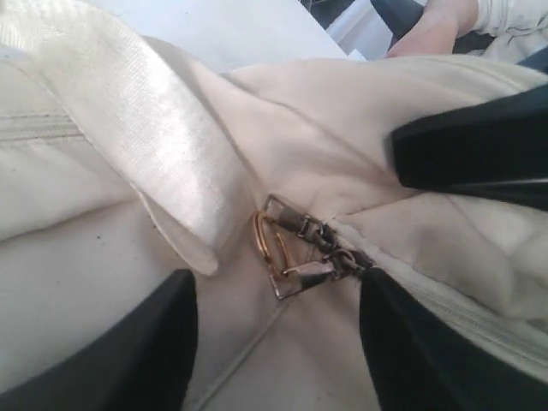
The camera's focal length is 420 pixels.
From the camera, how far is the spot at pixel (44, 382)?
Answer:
approx. 66 millimeters
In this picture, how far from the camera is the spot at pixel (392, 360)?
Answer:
approx. 92 millimeters
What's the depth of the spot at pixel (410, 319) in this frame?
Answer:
approx. 87 millimeters
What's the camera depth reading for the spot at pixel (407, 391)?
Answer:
approx. 84 millimeters
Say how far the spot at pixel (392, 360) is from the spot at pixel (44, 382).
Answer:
approx. 67 millimeters
